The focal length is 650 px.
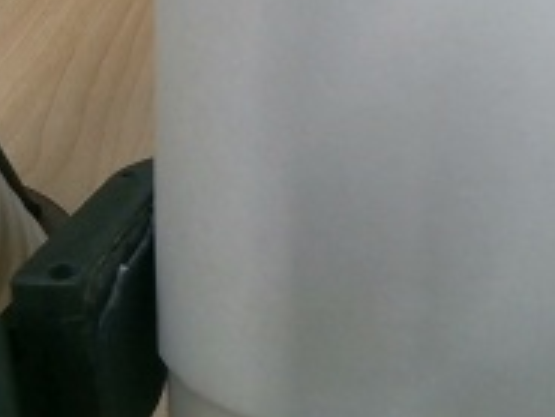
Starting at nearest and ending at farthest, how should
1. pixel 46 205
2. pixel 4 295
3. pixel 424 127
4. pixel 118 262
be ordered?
pixel 424 127
pixel 118 262
pixel 4 295
pixel 46 205

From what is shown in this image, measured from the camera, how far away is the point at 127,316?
0.076 meters

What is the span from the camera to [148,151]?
0.253 metres

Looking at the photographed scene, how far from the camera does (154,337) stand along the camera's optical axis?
3.24 inches

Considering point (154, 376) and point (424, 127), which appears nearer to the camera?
point (424, 127)

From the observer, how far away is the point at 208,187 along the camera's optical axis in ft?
0.213

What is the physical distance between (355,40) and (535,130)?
0.017 metres

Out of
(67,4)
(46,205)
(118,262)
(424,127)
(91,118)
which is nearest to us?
(424,127)

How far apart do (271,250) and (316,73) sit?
0.017 metres

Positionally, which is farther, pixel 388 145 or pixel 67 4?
pixel 67 4

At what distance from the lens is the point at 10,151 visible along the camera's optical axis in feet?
0.835

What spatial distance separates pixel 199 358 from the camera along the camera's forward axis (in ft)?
0.232

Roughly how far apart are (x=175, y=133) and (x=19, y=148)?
20.7cm

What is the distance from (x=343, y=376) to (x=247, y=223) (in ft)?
0.056

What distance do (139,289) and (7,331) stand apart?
0.046 feet

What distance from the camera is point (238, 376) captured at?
0.068 metres

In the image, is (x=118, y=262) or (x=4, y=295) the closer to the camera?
(x=118, y=262)

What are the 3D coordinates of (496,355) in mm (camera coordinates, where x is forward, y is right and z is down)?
(60, 20, 14)

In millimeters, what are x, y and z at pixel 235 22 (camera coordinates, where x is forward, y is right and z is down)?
(59, -4, -17)

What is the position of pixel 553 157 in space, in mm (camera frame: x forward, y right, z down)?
(54, 24, -4)

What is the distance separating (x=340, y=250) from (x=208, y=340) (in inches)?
0.72

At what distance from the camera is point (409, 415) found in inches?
2.45

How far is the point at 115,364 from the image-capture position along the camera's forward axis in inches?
2.94
